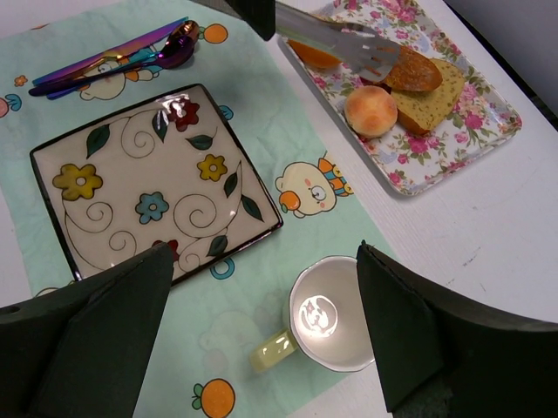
In the direction the gripper is pointing, how far off is the floral tray located at (456,150)?
=> 0.259 m.
In the direction the gripper is pointing, how far off is the tan slice located at (439,98)?
=> 0.304 m.
In the direction the gripper is pointing, how far off is the pale green cup located at (327,318)?
=> 0.056 m.
Relative to my gripper, is the pale green cup located at (327,318) on the left or the right?
=> Right.
The tan slice located at (439,98) right of the gripper?
=> Yes.
